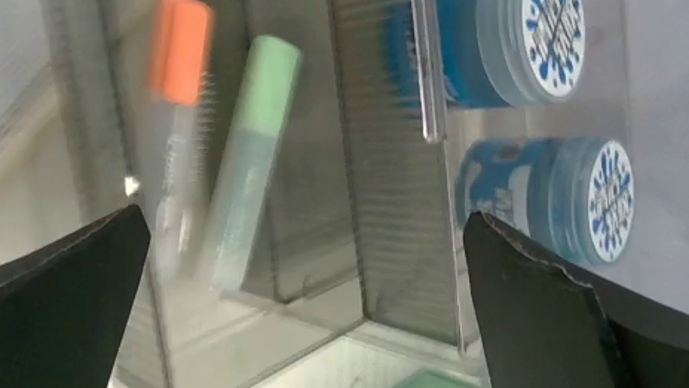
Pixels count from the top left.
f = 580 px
<question>Which way should the end effector shift to line up with the orange-capped highlighter seen at 184,20, left or right? Reply in plain English.</question>
<answer>Left, I think.</answer>
<question>How much approach distance remains between the fingertips and the orange-capped highlighter seen at 184,20? Reply in plain English.</question>
<answer>About 4.3 inches, forward only.</answer>
